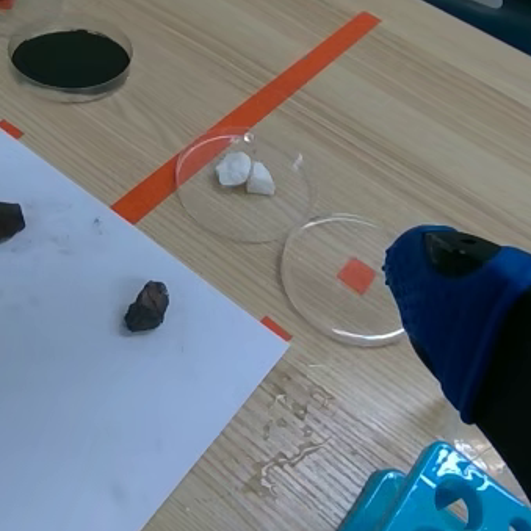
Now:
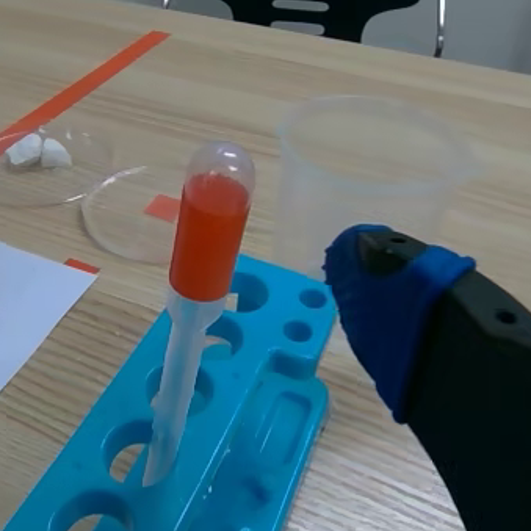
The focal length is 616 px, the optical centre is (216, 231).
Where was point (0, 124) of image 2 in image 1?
[207, 118]
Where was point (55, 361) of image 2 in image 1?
[249, 435]
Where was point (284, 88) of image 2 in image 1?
[489, 132]
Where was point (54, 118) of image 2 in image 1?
[258, 121]
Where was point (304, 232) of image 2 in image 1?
hidden
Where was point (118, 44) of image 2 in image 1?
[326, 24]
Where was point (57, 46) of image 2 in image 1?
[265, 13]
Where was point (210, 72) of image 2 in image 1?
[417, 91]
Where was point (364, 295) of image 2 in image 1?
on the gripper
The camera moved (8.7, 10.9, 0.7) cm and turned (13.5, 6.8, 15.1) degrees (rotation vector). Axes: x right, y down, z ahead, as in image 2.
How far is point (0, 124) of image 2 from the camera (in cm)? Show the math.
In image 1: (207, 118)
Lens distortion: small
Corrected for the turn = (207, 118) rotated by (-13.5, -6.8, -15.1) degrees = (124, 278)
Disparity in y = 278 - 124 = 154 px
Pixels from centre = 278 - 231 = 47 px
Depth = (focal length * move down - pixels from centre * move ahead) / disparity = (616 * 10.9 - 47 * 0.7) / 154 = (6714.4 - 32.9) / 154 = 6681.5 / 154 = 43.4 cm
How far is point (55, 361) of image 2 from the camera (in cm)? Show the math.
In image 1: (249, 435)
Lens distortion: small
Corrected for the turn = (249, 435) rotated by (-13.5, -6.8, -15.1) degrees = (254, 602)
Disparity in y = 602 - 361 = 241 px
Pixels from centre = 602 - 231 = 371 px
Depth = (focal length * move down - pixels from centre * move ahead) / disparity = (616 * 10.9 - 371 * 0.7) / 241 = (6714.4 - 259.7) / 241 = 6454.7 / 241 = 26.8 cm
